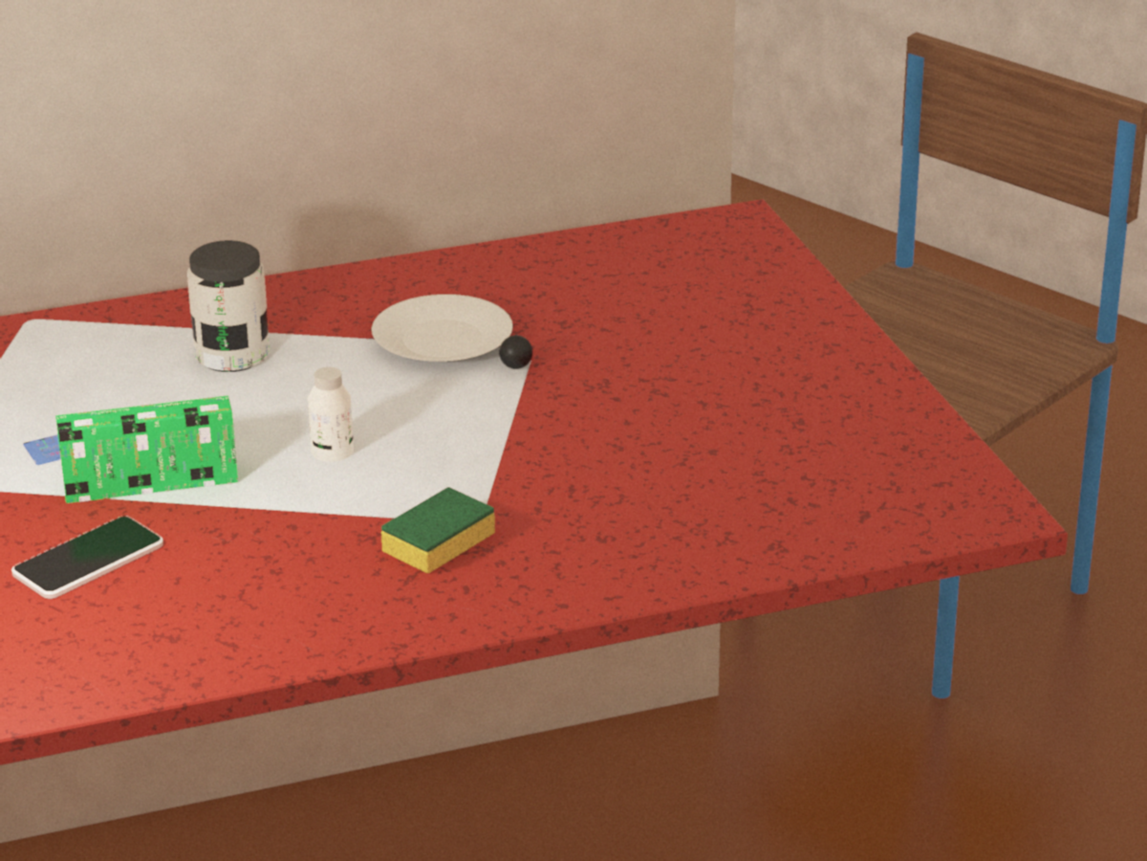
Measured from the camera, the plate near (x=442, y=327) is 10.6 feet away.
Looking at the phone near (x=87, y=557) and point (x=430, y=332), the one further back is point (x=430, y=332).
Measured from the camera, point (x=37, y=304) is 11.2 feet away.
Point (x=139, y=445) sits 9.4 feet from the camera.
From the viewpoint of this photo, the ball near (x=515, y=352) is 10.2 feet away.
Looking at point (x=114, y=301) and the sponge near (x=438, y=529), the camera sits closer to the sponge near (x=438, y=529).
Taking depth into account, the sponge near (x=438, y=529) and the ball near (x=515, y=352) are 1.3 feet apart.
